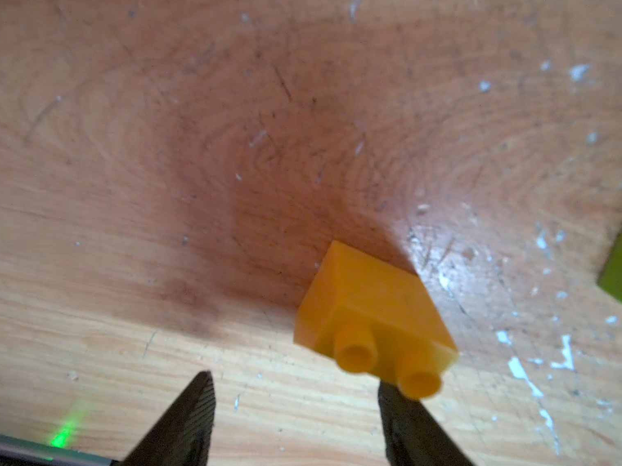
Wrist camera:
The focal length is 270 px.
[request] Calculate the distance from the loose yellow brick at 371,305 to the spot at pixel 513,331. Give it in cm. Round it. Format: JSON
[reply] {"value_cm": 6}
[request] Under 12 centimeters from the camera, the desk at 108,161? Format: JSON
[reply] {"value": true}
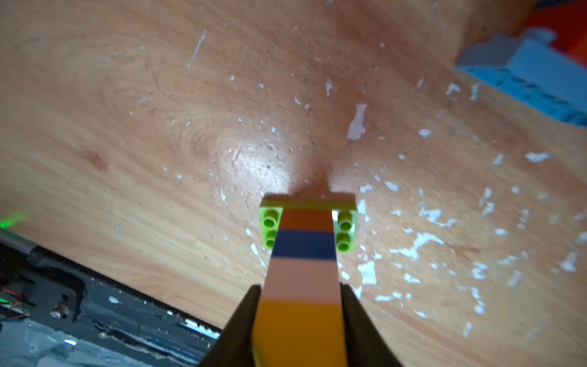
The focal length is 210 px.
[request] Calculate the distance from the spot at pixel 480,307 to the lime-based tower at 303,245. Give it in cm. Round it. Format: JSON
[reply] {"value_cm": 17}
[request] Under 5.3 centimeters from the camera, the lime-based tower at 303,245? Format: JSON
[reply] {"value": false}
